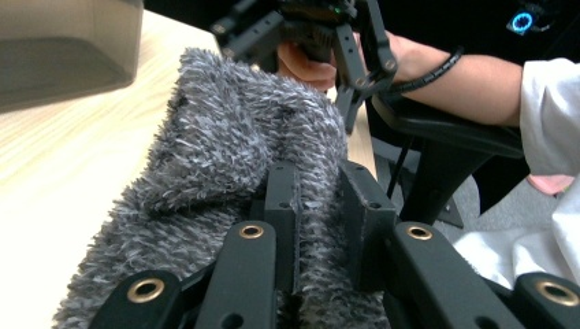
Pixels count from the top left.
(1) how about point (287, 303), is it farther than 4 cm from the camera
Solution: Yes.
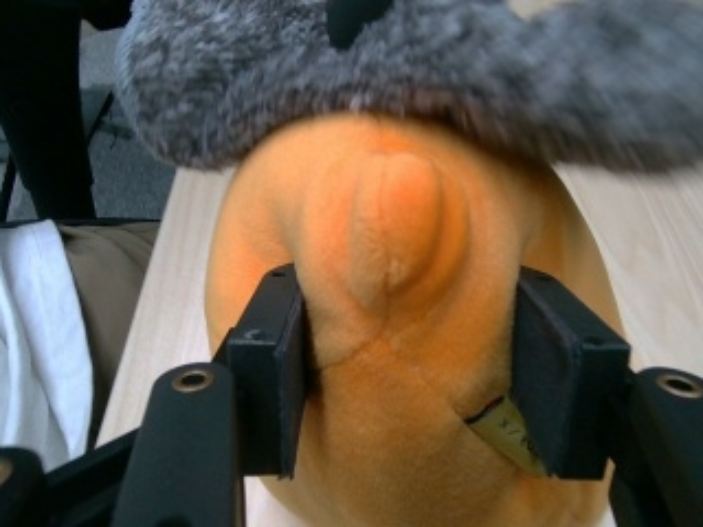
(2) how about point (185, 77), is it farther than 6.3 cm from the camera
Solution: Yes.
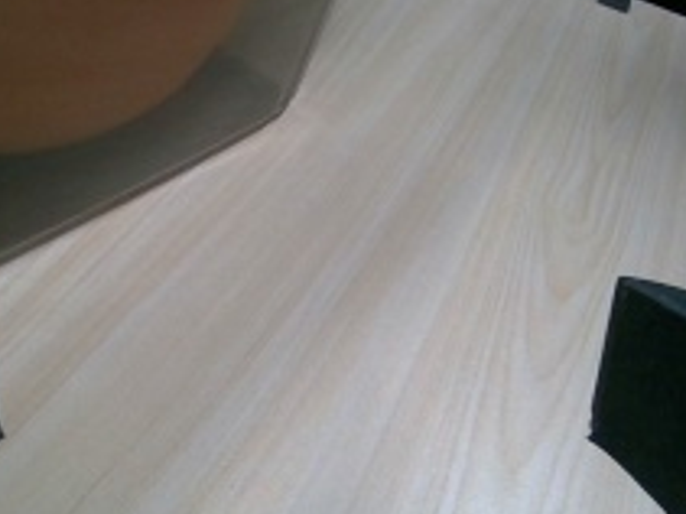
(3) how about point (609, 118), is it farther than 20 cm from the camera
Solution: Yes.
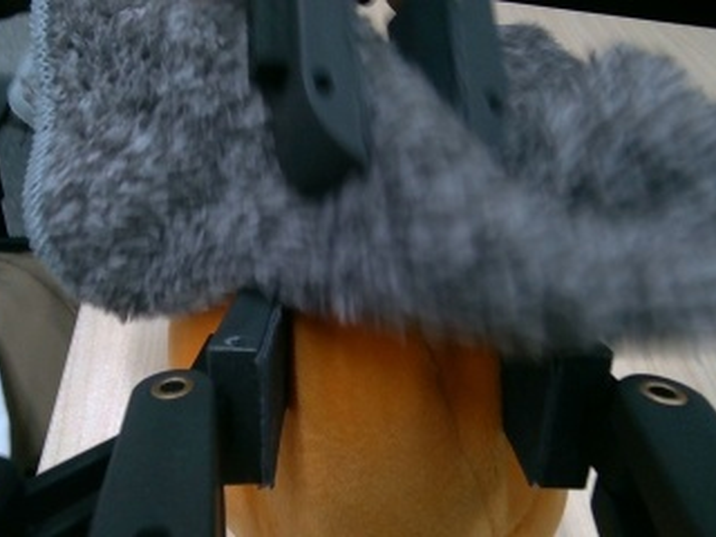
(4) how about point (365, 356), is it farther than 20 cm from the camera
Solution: No.
